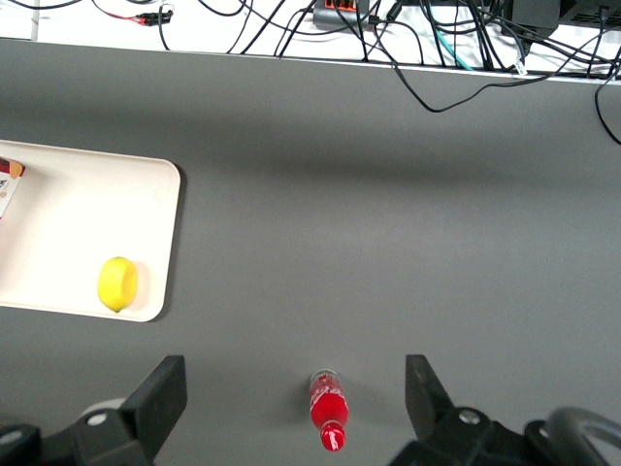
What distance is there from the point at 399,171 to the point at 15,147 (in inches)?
25.28

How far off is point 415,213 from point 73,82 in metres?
0.62

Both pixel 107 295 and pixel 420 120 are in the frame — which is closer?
pixel 107 295

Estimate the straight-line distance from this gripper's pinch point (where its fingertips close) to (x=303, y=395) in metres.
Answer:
0.50

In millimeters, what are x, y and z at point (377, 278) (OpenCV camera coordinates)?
(106, 75, 629)

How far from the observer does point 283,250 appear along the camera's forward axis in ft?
2.05

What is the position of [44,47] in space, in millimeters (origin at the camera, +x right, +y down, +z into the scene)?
(-459, -317, 629)

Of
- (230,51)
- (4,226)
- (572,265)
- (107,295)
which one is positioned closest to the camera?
(107,295)

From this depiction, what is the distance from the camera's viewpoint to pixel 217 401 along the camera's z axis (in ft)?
1.98

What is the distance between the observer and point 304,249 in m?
0.63

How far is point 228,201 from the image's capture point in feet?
2.05

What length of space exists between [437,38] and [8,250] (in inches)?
33.73

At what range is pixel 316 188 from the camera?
63.4cm

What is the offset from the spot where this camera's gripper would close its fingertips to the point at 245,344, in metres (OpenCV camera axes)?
(-0.103, 0.128, 0.457)

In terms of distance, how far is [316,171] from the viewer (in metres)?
0.64

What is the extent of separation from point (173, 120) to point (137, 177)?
112 millimetres

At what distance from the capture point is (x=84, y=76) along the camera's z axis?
0.63 metres

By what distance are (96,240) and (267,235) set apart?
27.9cm

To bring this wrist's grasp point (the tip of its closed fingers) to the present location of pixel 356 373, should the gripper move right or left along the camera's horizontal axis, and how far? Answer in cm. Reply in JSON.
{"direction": "right", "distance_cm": 7.9}

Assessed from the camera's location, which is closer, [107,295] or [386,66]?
[107,295]

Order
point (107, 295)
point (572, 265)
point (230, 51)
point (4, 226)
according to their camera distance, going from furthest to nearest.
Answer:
point (230, 51) → point (572, 265) → point (4, 226) → point (107, 295)

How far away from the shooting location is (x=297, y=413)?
0.61m

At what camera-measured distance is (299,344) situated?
0.62 m

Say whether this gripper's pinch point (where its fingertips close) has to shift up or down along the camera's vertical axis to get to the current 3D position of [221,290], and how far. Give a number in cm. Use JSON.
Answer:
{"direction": "down", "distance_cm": 4.1}

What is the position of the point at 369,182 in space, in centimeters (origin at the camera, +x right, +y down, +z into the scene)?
(9.3, -8.8, 63.9)

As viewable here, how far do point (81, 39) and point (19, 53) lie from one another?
0.15 metres

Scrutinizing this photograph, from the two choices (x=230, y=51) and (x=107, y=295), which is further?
(x=230, y=51)
